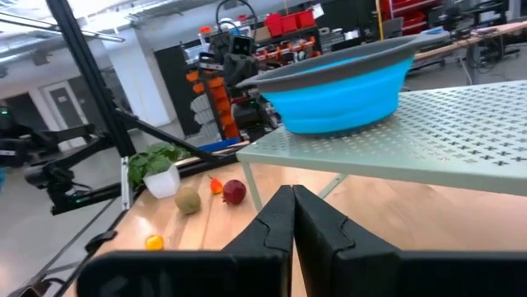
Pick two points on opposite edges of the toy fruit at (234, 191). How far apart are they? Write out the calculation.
Actual size ≈ 4.7 cm
Opposite edges: (234, 180), (234, 204)
Size in pixels = 204 − 180 = 24 px
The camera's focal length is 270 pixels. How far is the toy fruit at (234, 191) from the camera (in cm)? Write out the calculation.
Distance = focal length × actual size / size in pixels = 270 × 4.7 / 24 = 52.9 cm
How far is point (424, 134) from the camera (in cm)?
24.9
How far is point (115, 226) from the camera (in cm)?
60.4
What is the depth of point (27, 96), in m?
4.442
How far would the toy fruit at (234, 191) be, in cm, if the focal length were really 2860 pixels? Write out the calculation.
Distance = focal length × actual size / size in pixels = 2860 × 4.7 / 24 = 560.1 cm
